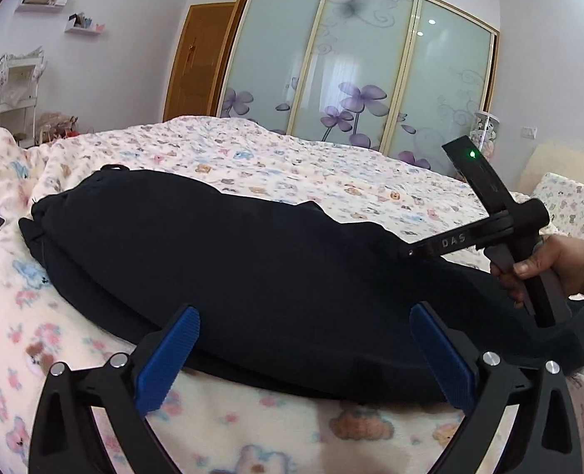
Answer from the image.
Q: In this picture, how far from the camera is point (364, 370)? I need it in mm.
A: 119 mm
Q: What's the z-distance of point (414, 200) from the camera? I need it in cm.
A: 56.2 cm
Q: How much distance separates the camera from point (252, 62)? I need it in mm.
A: 1964 mm
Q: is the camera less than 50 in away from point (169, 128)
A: Yes
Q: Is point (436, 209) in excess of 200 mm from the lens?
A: Yes
